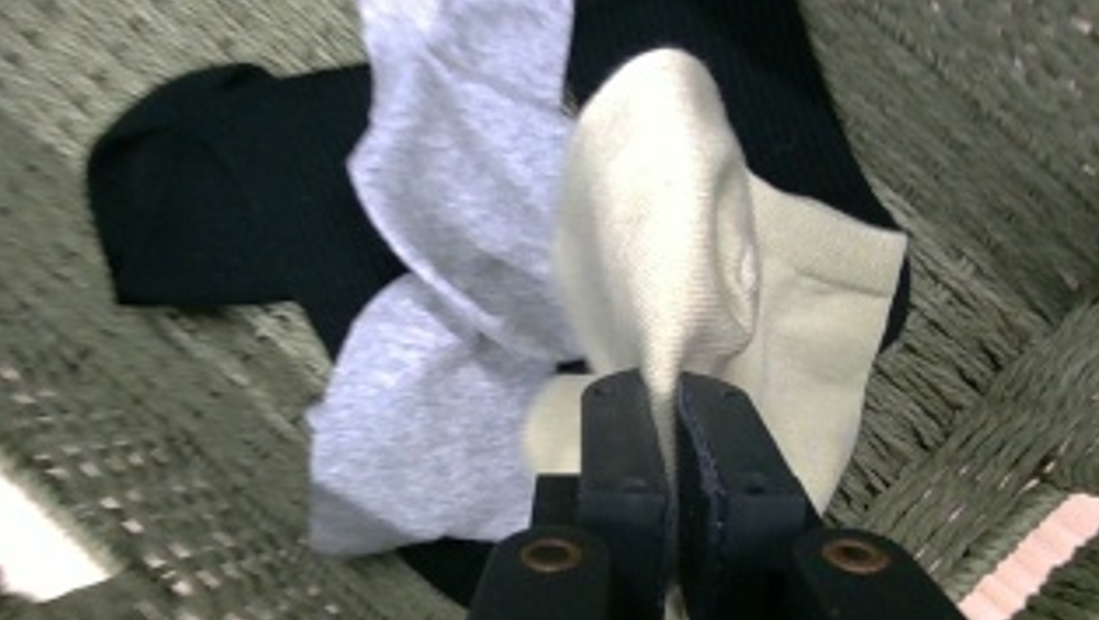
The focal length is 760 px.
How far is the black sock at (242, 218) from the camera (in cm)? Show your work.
Real size ~ 7.4 cm
Opposite edges: (217, 68), (257, 303)
Size in pixels = sqrt((257 - 217)**2 + (303 - 68)**2) = 238 px
Depth = focal length * real size / size in pixels = 760 * 7.4 / 238 = 23.6 cm
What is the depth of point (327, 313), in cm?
23.5
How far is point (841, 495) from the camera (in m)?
0.240
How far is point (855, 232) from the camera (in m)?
0.209
